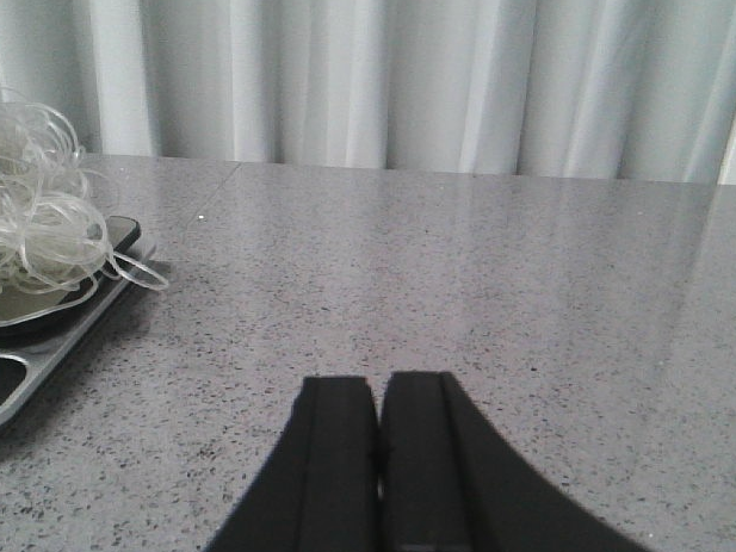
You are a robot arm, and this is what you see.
Q: Find the distance between point <57, 322> and the camera.
A) 6.7 in
B) 18.4 in
C) 11.1 in
D) 30.6 in
A: C
Q: How far into the scene is point <101, 301>, counting from the camera?
A) 8.1 in
B) 12.4 in
A: B
Q: Camera-to-point <309, 287> range?
A) 57.7 in
B) 15.4 in
C) 29.8 in
D) 7.9 in
A: B
Q: If I'm looking through this camera, how far away is point <673, 422>?
A) 23.1 in
B) 11.1 in
C) 47.9 in
A: B
Q: Work out whether point <698, 427> or point <288, 29> is the more distant one.
A) point <698, 427>
B) point <288, 29>
A: B
Q: What's the z-distance of point <187, 49> from the camera?
A) 41.2 in
B) 26.3 in
A: B
Q: Tell me how far it is between point <187, 49> and point <101, 301>.
A) 17.7 in
B) 131.0 in
C) 67.2 in
D) 34.5 in
A: A
